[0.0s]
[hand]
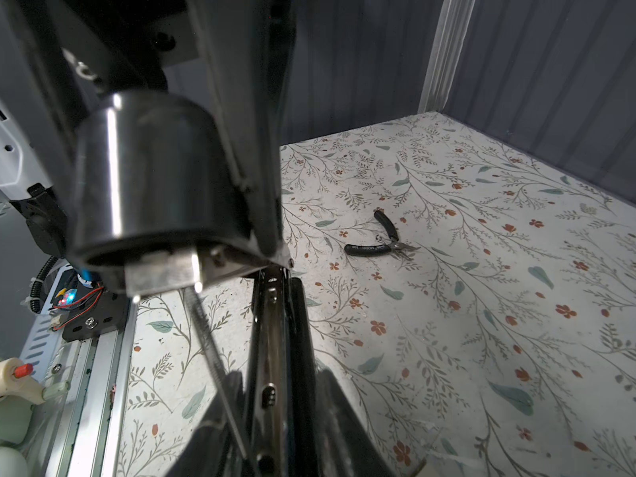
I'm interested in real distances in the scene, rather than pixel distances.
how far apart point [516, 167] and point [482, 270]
27.6 cm
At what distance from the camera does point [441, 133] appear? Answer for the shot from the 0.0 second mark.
64.2 cm
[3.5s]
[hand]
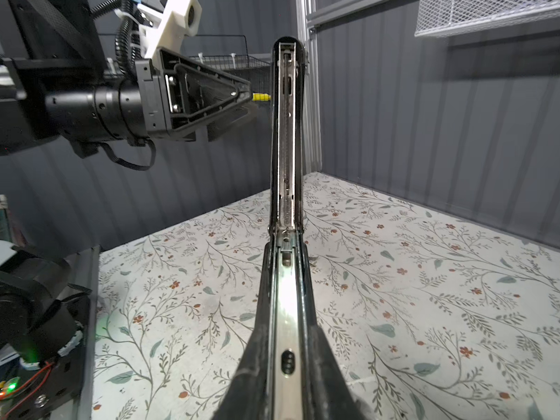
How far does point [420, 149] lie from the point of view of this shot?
59.3 cm
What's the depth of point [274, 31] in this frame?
71.3 cm
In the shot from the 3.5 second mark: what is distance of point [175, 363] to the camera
33.4 cm
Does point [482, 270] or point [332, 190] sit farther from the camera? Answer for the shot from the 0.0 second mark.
point [332, 190]
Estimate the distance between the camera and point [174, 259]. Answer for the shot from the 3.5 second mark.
53.9 cm
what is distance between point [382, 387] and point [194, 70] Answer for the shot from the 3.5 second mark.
36.6 cm
